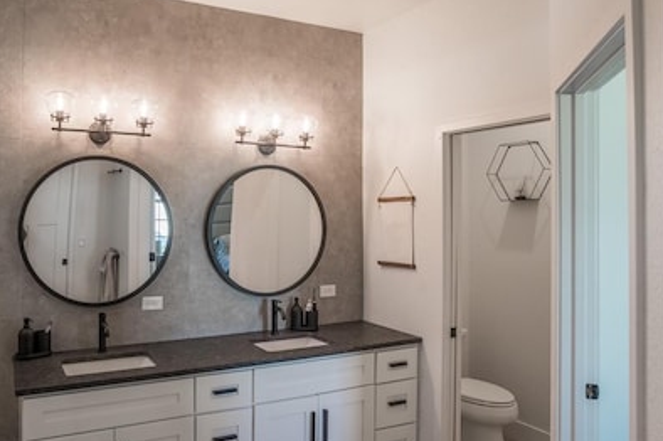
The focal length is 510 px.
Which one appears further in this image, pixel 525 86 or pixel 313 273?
pixel 313 273

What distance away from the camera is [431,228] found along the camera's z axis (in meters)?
3.11

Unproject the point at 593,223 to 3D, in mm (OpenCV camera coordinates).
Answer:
(939, 8, 2040)

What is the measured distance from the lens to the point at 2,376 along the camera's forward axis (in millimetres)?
2368

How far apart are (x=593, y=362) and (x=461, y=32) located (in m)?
1.86

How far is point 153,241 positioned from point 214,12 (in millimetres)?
1446

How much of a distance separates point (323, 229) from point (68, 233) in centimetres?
162

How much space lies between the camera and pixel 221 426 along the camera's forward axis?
2482mm

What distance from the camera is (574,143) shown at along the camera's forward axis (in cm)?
204

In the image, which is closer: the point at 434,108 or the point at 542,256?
the point at 434,108

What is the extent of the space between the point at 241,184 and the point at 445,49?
1.44 m

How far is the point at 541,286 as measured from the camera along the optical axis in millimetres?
3837

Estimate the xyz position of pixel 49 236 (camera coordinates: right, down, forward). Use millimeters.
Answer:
(-1498, 86, 2495)

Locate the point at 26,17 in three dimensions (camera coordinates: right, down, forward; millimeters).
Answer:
(-1604, -1068, 2436)

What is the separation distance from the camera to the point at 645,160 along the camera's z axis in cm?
124

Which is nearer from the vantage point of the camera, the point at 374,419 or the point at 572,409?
the point at 572,409

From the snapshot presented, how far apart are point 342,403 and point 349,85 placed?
2.08 m

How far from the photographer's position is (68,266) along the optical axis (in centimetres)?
254

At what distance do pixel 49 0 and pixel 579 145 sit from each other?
2.61 m

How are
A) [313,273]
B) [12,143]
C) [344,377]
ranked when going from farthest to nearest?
1. [313,273]
2. [344,377]
3. [12,143]

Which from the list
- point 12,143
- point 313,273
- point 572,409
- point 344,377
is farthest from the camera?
point 313,273

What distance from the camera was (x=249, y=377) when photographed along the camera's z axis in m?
2.57

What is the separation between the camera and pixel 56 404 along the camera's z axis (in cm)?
204
